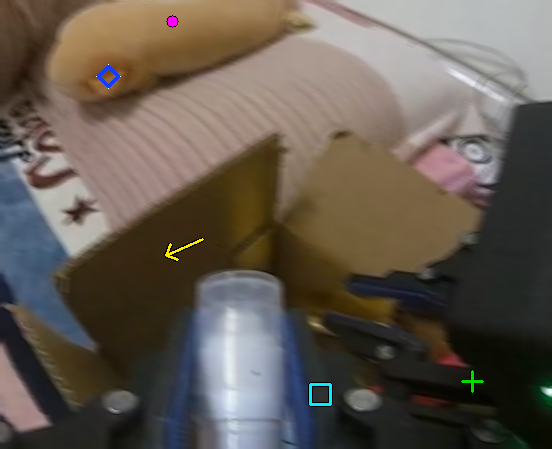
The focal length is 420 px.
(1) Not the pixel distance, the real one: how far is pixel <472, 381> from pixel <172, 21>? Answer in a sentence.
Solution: It's about 413 millimeters.
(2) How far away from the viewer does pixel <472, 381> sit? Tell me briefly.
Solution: About 143 millimeters.
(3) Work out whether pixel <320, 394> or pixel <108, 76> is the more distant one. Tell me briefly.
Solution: pixel <108, 76>
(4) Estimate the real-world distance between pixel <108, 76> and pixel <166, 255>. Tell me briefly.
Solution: Around 258 millimeters, point to point.
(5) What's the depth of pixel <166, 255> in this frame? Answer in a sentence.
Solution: It's roughly 198 millimeters from the lens.
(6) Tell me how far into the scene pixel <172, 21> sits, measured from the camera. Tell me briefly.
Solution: Around 394 millimeters.
